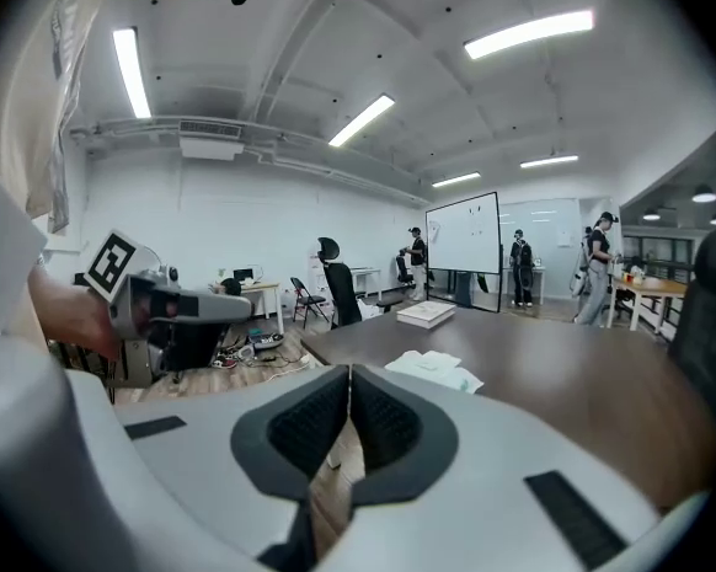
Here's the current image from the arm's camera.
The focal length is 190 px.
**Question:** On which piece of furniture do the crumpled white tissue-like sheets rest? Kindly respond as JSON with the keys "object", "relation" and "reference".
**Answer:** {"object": "crumpled white sheets", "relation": "on", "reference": "dark brown table"}

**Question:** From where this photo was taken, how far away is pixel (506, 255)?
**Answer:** Depth: 4.05 m.

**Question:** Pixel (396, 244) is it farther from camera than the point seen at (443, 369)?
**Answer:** yep

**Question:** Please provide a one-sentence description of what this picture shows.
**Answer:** The picture shows a wide-angle view from a gripper in a bright, white-walled workspace, with a dark table, office chairs, a whiteboard and several people in the background.

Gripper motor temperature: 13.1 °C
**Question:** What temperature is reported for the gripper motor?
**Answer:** 13.1 °C

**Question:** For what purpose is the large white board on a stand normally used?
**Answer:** It is normally used for writing or drawing information that can later be erased.

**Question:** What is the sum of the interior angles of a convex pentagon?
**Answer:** The interior angles of a convex pentagon sum to 540 degrees.

